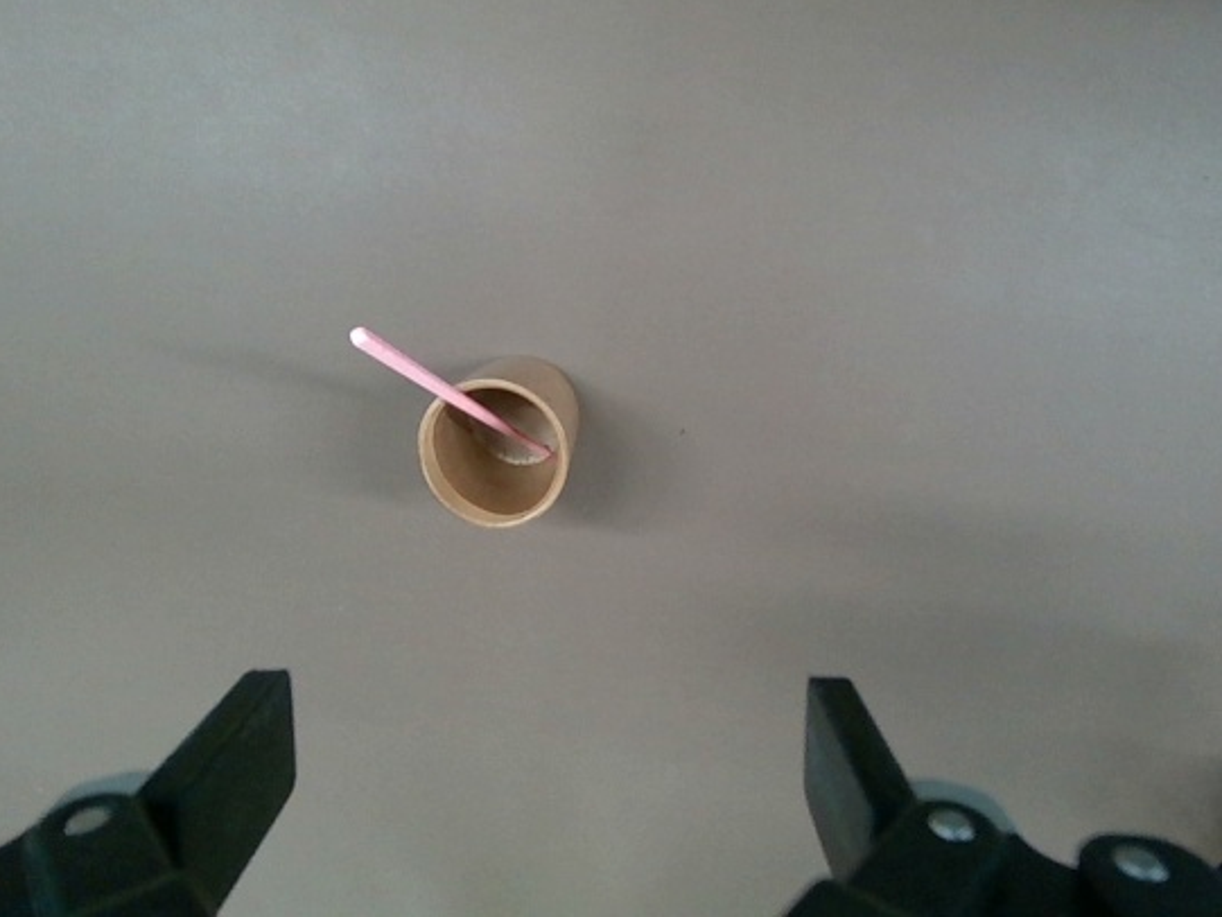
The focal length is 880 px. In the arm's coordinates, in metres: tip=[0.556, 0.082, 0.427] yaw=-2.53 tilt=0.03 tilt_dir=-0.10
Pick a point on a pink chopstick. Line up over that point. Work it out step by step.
Pink chopstick: at (407, 367)
Spot straight below the gripper: (606, 404)
Offset right in the picture ≈ -0.091 m
Offset up in the picture ≈ 0.041 m
Picture right, in the arm's axes = (cos(yaw), sin(yaw)) = (cos(-2.53), sin(-2.53)) = (-0.819, -0.574)
Picture up, in the arm's axes = (-sin(yaw), cos(yaw)) = (0.574, -0.819)
Move = offset right × picture right + offset up × picture up = -0.091 × (-0.819, -0.574) + 0.041 × (0.574, -0.819) = (0.098, 0.019) m
New position = tip + move = (0.556, 0.082) + (0.098, 0.019) = (0.654, 0.101) m
Length of the move = √(0.098² + 0.019²) = 0.100 m
Already lined up (within 0.02 m)? 0.100 ≥ 0.02, so no
